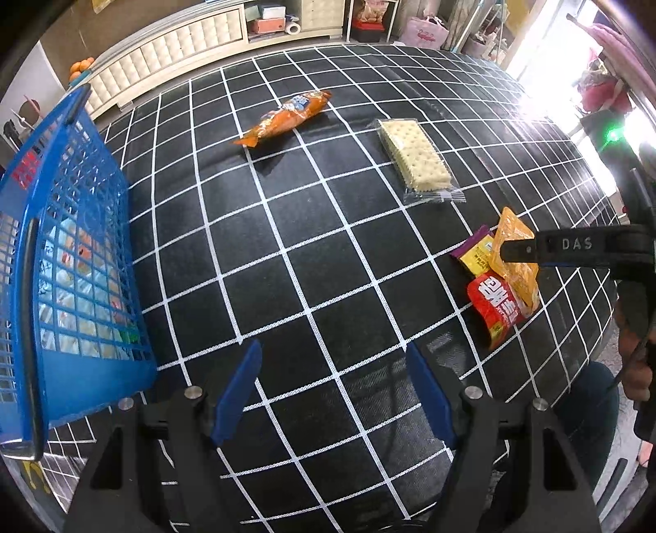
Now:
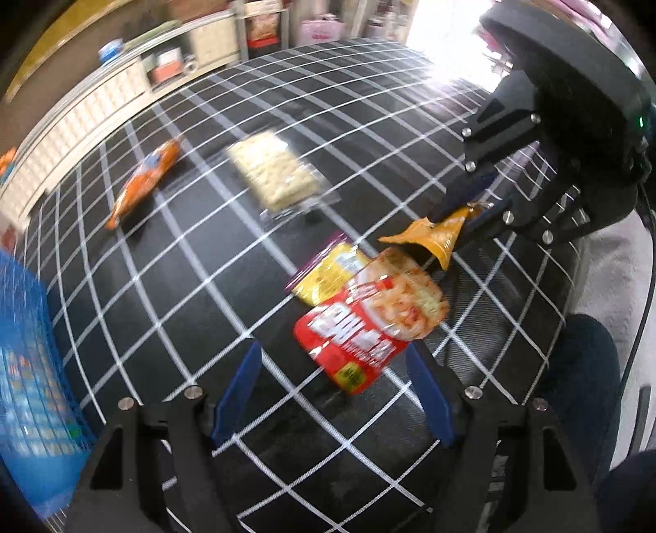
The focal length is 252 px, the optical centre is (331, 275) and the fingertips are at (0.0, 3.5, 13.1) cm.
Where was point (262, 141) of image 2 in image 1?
[410, 127]
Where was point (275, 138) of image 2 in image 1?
[419, 130]
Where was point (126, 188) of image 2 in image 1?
[272, 116]
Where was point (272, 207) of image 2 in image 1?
[415, 186]
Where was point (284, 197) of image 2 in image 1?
[427, 182]
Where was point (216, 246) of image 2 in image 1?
[356, 200]
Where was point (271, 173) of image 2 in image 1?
[417, 157]
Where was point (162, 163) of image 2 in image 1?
[309, 108]
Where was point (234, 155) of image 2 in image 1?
[386, 129]
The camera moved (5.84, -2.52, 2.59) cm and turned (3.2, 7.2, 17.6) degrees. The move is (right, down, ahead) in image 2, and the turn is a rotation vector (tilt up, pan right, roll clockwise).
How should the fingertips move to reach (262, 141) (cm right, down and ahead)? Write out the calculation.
Same point in image 1: (410, 127)
Lens distortion: too large to triangulate
Estimated depth ≈ 17.4 cm
Right of the camera ≈ -5.5 cm
Down from the camera ≈ -10.6 cm
Offset = (right, down, depth) − fingertips = (-5.5, -10.6, 17.4) − (0.0, 3.5, 13.1) = (-5.5, -14.1, 4.3) cm
If I closed now, would that point be between the fingertips? no
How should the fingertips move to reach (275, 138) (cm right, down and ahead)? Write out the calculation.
Same point in image 1: (419, 130)
Lens distortion: too large to triangulate
Estimated depth ≈ 17.8 cm
Right of the camera ≈ -4.6 cm
Down from the camera ≈ -11.0 cm
Offset = (right, down, depth) − fingertips = (-4.6, -11.0, 17.8) − (0.0, 3.5, 13.1) = (-4.6, -14.5, 4.7) cm
If I closed now, would that point be between the fingertips? no
